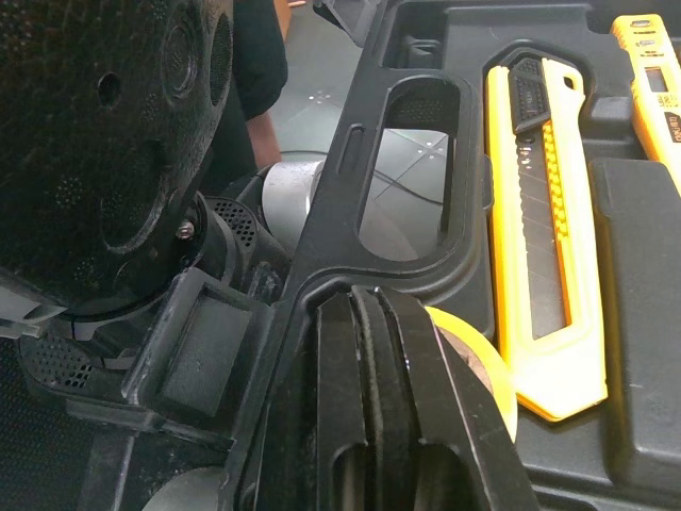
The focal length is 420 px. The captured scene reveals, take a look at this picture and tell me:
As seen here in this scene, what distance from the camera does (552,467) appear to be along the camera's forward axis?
0.287ft

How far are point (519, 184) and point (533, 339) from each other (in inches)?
2.12

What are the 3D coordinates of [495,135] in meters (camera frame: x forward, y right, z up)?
(0.144, 0.054, 0.042)

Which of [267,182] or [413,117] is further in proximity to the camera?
[267,182]

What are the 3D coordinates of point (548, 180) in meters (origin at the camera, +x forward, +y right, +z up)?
(0.133, 0.067, 0.025)

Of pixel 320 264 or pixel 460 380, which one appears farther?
pixel 320 264

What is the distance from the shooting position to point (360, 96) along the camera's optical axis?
0.484 ft

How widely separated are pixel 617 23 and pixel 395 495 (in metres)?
0.217

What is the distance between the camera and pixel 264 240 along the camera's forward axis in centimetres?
25.9

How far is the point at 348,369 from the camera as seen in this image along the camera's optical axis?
0.217 feet

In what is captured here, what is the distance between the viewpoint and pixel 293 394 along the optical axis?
66mm

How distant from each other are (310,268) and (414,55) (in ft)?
0.442

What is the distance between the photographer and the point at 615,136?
154 millimetres

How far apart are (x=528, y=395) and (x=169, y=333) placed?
0.271ft

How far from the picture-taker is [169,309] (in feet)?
0.308

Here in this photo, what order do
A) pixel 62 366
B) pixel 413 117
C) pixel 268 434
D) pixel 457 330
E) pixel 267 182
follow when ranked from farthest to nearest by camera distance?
pixel 267 182
pixel 62 366
pixel 413 117
pixel 457 330
pixel 268 434

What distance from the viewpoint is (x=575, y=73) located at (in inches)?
6.27

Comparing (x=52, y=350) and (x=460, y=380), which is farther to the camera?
(x=52, y=350)

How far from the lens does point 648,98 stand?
153mm

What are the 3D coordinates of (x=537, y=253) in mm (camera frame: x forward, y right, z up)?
(118, 56, 1)

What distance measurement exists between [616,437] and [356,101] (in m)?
0.122

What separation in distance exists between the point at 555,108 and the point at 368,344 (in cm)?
12.6

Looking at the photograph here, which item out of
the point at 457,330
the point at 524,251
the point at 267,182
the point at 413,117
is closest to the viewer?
the point at 457,330
